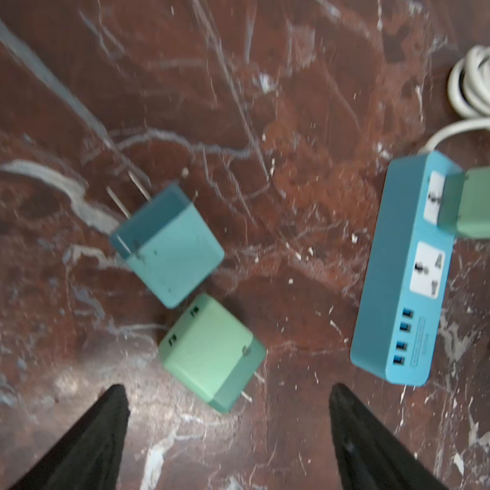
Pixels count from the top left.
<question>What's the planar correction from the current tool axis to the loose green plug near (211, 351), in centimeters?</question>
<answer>Left 0.8 centimeters; down 2.3 centimeters</answer>
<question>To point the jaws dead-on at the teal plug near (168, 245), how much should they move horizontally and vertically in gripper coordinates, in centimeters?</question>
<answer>Left 2.7 centimeters; up 2.8 centimeters</answer>
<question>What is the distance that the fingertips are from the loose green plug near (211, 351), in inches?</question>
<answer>~1.9 inches</answer>
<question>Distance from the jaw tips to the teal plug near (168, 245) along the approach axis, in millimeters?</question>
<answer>~56 millimeters</answer>
